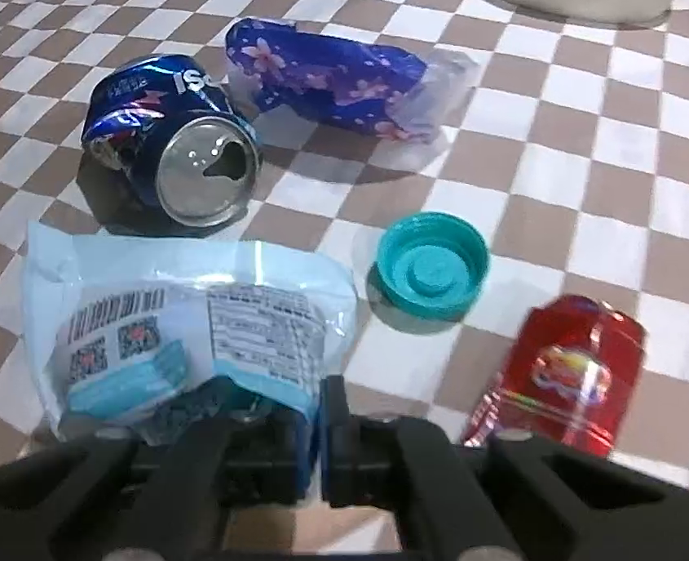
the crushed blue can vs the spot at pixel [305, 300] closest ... The spot at pixel [305, 300]
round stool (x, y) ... Not in the image
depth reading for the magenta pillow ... Can't see any magenta pillow
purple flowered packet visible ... Yep
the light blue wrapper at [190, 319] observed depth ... 123 mm
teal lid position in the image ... [430, 270]
